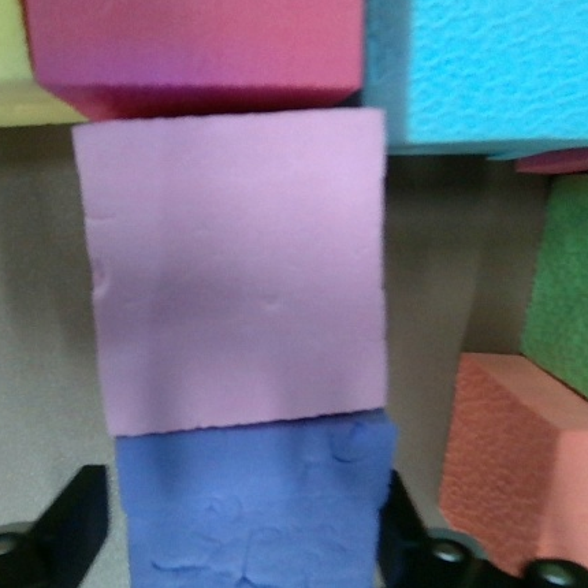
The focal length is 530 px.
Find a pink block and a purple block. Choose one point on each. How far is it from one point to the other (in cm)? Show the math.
Pink block: at (239, 271), depth ≈ 10.3 cm
Purple block: at (253, 524), depth ≈ 11.6 cm
Gap in the image plane ≈ 5.5 cm
Depth gap = 11.6 - 10.3 = 1.3 cm
Distance = sqrt(gap in the image plane^2 + depth gap^2) = sqrt(5.5^2 + 1.3^2) = 5.7 cm
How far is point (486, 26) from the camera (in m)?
0.10
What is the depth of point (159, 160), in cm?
9.7
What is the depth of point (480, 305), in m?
0.18
